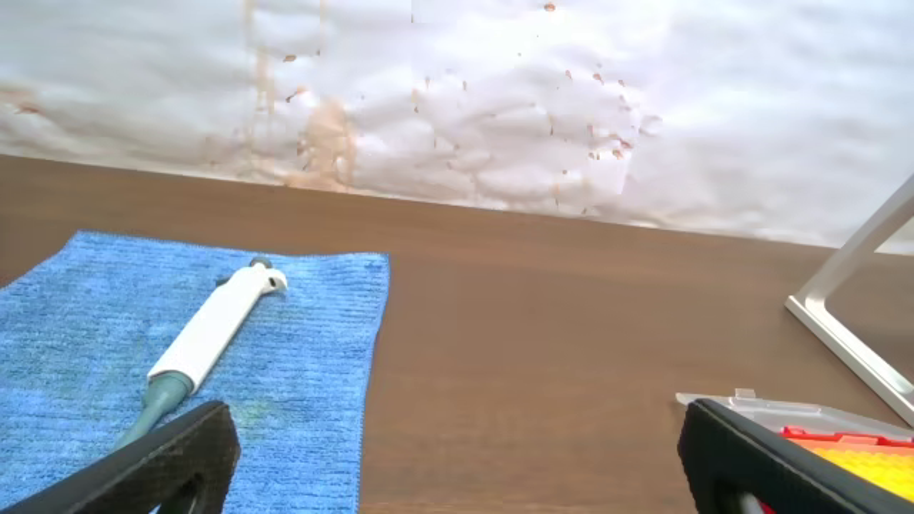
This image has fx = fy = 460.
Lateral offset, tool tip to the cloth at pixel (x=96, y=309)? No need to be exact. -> My estimate is 28 centimetres left.
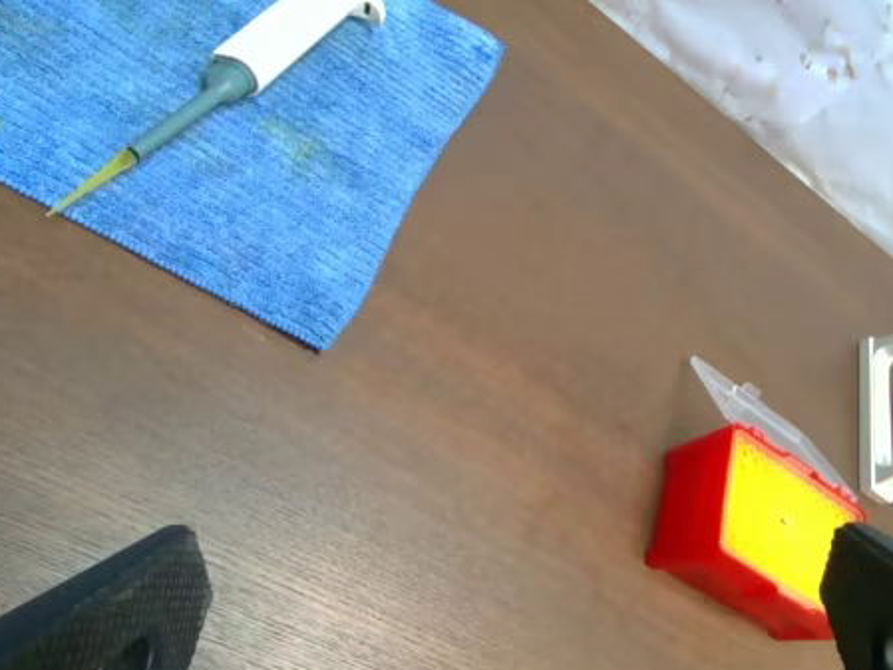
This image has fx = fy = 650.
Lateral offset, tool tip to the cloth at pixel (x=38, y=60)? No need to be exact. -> My estimate is 25 centimetres left.
